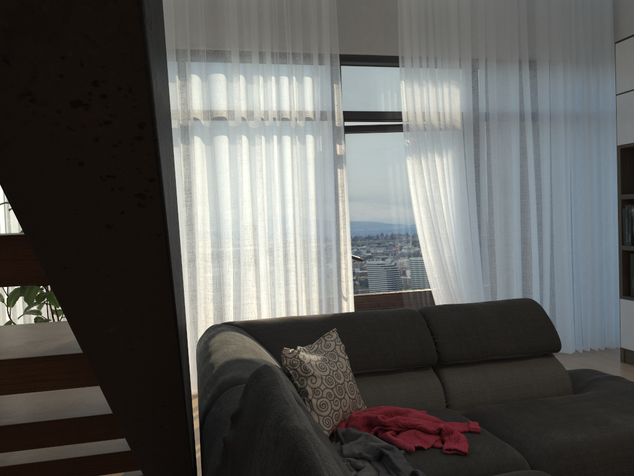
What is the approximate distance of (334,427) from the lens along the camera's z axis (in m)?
2.09

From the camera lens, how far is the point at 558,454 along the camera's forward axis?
73.3 inches

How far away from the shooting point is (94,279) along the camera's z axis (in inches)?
18.2

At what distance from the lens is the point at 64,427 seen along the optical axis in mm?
1015

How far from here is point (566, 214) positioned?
4.52m

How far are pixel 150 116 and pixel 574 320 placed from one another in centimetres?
497

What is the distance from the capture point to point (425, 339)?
8.28 feet

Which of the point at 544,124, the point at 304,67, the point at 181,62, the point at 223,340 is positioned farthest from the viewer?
the point at 544,124

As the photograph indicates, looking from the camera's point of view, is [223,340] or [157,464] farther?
[223,340]

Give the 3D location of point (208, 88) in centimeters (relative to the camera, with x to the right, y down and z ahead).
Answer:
(-78, -108, 397)

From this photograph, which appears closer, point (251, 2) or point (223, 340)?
point (223, 340)

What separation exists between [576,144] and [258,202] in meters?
2.78

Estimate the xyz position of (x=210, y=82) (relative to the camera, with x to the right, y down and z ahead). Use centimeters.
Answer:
(-77, -112, 398)

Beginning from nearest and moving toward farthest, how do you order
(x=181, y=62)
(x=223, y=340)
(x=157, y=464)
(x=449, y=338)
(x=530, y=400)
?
(x=157, y=464)
(x=223, y=340)
(x=530, y=400)
(x=449, y=338)
(x=181, y=62)

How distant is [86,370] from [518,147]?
13.9 feet

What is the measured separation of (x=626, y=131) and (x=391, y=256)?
2022 millimetres

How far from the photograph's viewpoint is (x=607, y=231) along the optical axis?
464 cm

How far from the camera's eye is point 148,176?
1.19 ft

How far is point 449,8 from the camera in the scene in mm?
4264

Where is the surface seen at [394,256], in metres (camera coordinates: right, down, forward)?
(0.66, 0.16, 4.66)

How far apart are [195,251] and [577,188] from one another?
3221 mm

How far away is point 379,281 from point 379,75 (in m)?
1.70
